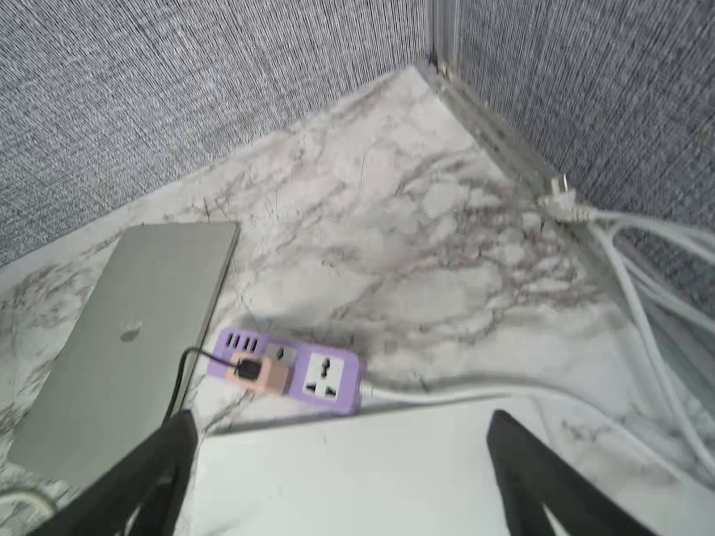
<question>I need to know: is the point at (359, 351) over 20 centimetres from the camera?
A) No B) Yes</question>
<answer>B</answer>
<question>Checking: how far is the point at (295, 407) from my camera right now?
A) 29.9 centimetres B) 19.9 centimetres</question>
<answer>A</answer>
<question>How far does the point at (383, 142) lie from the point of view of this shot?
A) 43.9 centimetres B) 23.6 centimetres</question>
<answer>A</answer>
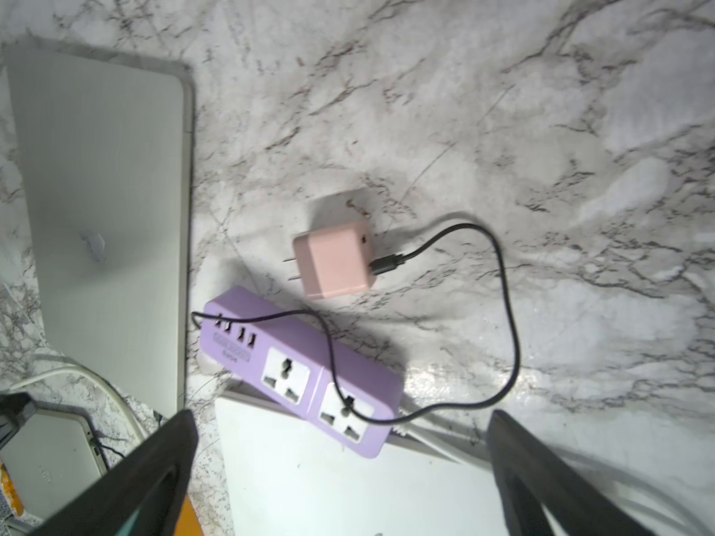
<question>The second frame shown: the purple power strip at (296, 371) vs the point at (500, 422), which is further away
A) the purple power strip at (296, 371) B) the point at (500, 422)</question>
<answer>A</answer>
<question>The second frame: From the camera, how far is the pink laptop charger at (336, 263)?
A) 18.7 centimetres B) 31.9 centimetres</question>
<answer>A</answer>
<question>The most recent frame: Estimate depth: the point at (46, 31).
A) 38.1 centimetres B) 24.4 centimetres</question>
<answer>B</answer>
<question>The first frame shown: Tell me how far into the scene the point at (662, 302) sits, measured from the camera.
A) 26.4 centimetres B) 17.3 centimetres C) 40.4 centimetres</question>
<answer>A</answer>
